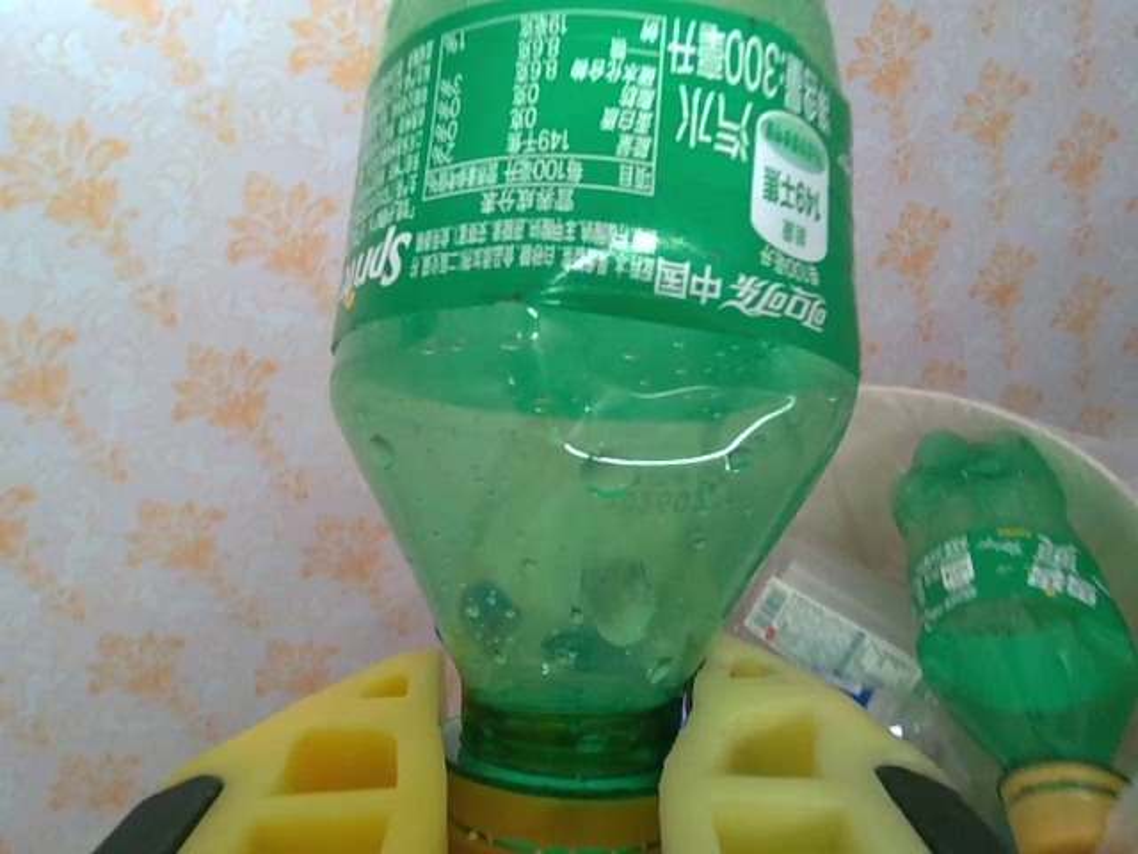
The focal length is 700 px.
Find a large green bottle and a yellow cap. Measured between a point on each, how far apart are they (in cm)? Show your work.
Large green bottle: at (594, 381), depth ≈ 6.2 cm
Yellow cap: at (484, 813), depth ≈ 5.7 cm
Difference in the image plane ≈ 3.7 cm
Depth difference = 6.2 − 5.7 = 0.5 cm
Total distance = √(difference in the image plane² + depth difference²) = √(3.7² + 0.5²) = 3.7 cm
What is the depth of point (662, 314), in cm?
6.2
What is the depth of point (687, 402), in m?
0.064
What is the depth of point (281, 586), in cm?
43.1
